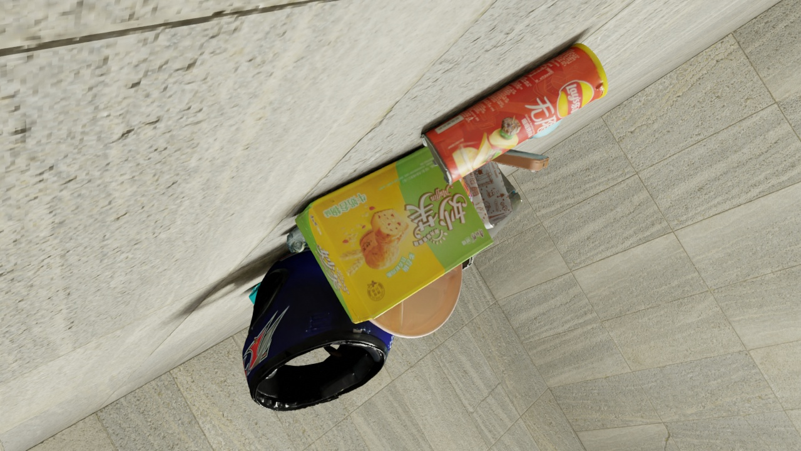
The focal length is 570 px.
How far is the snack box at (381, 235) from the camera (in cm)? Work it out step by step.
Opposite edges: (323, 271), (465, 189)
True span across the line of sight ~ 21.2 cm
Apparent span = sqrt((465 - 323)**2 + (271 - 189)**2) = 164 px
Distance from the camera = focal length * true span / apparent span = 570 * 21.2 / 164 = 73.7 cm
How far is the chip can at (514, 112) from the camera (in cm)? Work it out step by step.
Opposite edges: (434, 159), (601, 63)
True span across the line of sight ~ 22.7 cm
Apparent span = sqrt((601 - 434)**2 + (159 - 63)**2) = 193 px
Distance from the camera = focal length * true span / apparent span = 570 * 22.7 / 193 = 67.0 cm
